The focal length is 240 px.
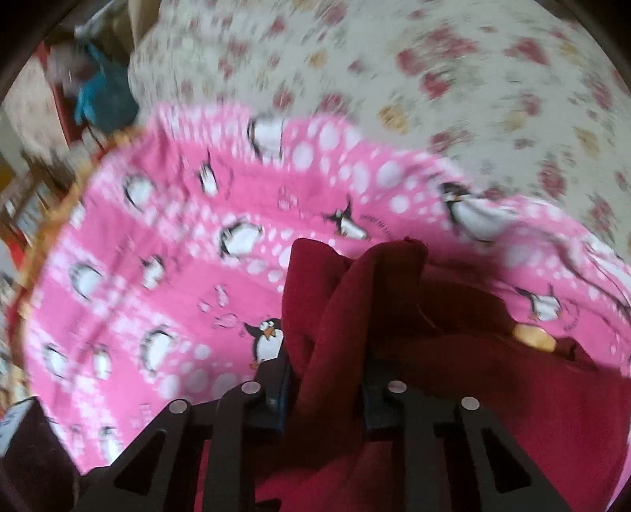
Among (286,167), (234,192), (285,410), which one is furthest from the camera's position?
(234,192)

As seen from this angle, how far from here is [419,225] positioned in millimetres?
169

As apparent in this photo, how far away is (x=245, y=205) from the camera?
0.258 meters

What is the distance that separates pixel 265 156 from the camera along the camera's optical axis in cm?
20.8

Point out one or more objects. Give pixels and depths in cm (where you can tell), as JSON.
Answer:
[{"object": "flowered bedspread", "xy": [434, 79]}, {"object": "pink penguin blanket", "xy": [158, 256], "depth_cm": 25.5}]

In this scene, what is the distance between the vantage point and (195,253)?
0.841ft

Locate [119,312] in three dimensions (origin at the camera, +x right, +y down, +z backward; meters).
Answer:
(-0.252, 0.042, -0.231)

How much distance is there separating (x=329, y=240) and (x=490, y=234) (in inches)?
5.35

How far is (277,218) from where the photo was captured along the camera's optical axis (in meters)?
0.243

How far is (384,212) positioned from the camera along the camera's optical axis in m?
0.180

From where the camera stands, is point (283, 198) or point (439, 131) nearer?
point (439, 131)

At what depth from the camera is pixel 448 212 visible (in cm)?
14.5

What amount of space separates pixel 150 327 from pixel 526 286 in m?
0.351

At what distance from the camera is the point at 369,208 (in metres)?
0.185

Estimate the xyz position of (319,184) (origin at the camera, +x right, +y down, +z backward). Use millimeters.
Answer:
(1, -83, -201)

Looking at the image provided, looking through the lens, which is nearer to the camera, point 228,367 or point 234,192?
point 228,367

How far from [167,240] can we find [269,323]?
0.181 meters

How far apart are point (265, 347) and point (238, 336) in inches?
1.03
